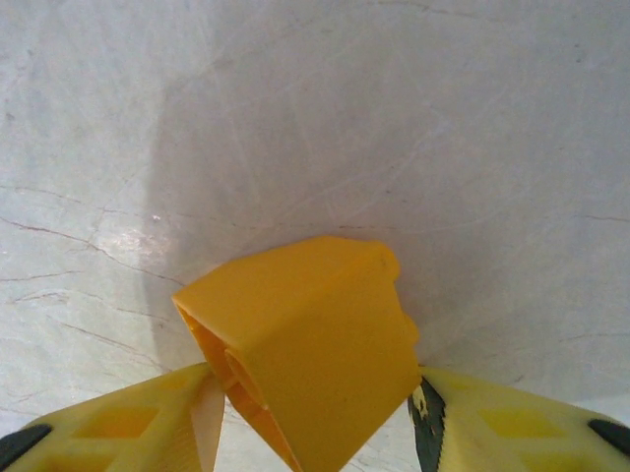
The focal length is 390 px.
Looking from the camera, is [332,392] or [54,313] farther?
[54,313]

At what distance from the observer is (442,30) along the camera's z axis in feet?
0.20

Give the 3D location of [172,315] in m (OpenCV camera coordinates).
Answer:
(-0.031, 0.018, 0.088)

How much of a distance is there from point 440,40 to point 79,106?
0.213ft

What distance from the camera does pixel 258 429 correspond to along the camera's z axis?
0.256ft

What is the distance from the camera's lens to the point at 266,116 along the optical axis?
0.227 feet

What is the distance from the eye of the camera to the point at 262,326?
57 millimetres

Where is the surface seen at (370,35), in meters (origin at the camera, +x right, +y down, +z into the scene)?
(0.010, -0.033, 0.063)

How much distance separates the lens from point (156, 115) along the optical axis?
0.07 metres

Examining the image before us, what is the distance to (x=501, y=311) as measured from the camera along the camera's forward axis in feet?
0.27

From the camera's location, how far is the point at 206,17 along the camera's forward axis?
6.4 cm

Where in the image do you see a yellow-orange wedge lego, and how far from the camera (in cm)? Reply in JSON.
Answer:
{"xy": [315, 344], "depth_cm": 6.0}

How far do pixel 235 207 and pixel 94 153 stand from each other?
2.9cm

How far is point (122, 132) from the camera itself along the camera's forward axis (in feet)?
0.24

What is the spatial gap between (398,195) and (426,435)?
5.1 cm

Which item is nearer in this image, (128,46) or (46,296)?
(128,46)
